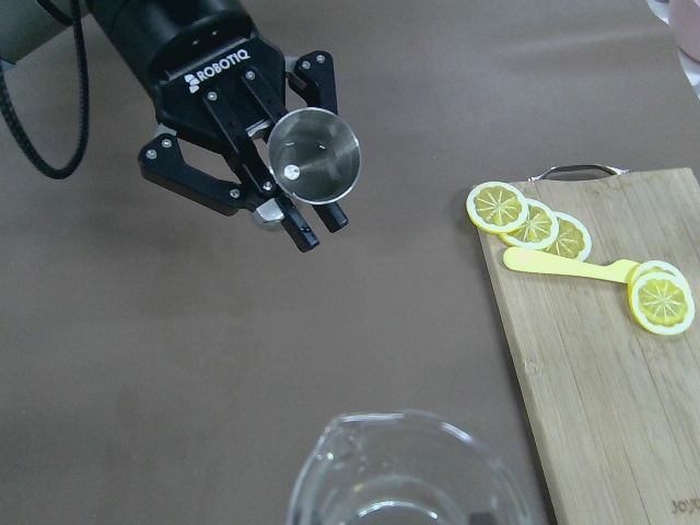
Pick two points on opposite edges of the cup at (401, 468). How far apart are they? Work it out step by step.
Physical size ≈ 16.1 cm
Edges: (302, 468), (505, 468)
Size in the image = 505 − 302 = 203 px
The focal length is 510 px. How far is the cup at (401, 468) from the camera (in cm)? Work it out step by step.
Depth = focal length × physical size / size in the image = 510 × 16.1 / 203 = 40.4 cm
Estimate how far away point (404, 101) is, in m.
0.568
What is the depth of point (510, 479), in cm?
39.9
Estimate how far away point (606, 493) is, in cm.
38.4
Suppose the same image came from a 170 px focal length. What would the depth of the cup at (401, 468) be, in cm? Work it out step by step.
Depth = focal length × physical size / size in the image = 170 × 16.1 / 203 = 13.5 cm
